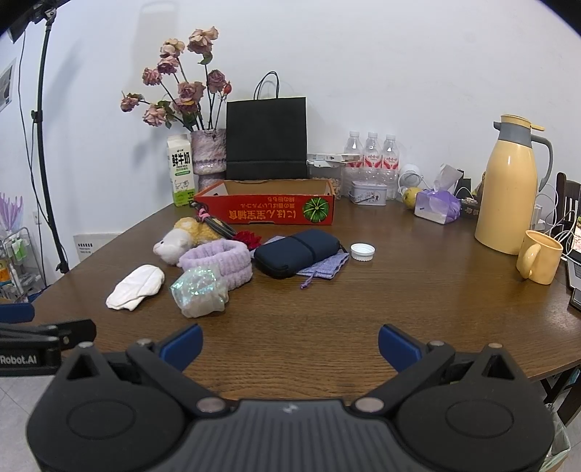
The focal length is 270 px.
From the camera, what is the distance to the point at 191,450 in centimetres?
3.9

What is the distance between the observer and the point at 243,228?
58.7 cm

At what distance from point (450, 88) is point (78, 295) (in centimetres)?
118.3

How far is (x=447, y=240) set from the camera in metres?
0.532

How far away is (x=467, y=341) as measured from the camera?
25.5cm

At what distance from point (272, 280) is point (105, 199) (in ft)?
3.541

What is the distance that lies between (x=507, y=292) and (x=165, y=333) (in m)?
0.503

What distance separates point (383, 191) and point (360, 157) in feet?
0.421

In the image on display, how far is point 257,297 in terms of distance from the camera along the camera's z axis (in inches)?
13.78

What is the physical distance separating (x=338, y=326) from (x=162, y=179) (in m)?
0.953

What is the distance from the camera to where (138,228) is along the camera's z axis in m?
0.626

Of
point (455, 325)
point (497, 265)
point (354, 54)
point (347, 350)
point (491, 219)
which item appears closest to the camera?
point (347, 350)

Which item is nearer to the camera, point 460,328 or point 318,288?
point 460,328

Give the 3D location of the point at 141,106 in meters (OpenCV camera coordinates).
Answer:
(-0.594, -0.617, 0.816)

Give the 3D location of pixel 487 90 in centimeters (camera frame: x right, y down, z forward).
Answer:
(73.5, -64.1, 65.0)

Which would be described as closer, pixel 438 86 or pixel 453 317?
pixel 453 317

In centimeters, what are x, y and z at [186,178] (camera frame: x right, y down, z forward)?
(-33.5, -27.0, 79.2)

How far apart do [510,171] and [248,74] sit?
2.737 ft

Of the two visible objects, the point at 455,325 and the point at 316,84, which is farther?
the point at 316,84

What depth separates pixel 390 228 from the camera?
0.590 metres

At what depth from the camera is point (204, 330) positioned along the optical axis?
11.37 inches

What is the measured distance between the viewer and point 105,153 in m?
0.907

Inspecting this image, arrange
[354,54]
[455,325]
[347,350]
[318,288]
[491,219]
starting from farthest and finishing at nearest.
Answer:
[354,54]
[491,219]
[318,288]
[455,325]
[347,350]
